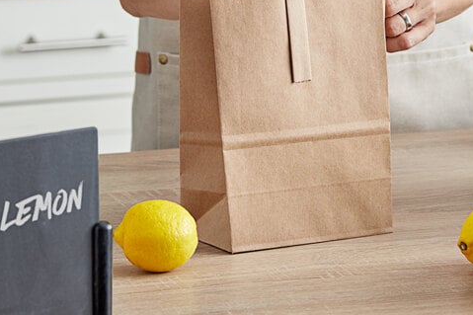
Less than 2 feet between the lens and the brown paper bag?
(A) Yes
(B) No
B
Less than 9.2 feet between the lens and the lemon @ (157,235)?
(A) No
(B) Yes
B
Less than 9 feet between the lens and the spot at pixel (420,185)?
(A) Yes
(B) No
A
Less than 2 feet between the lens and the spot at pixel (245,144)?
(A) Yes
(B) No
B
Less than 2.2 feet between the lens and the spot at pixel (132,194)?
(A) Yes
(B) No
B
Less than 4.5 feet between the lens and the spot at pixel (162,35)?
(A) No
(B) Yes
A
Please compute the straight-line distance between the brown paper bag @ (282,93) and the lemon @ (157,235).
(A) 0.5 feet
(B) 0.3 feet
A
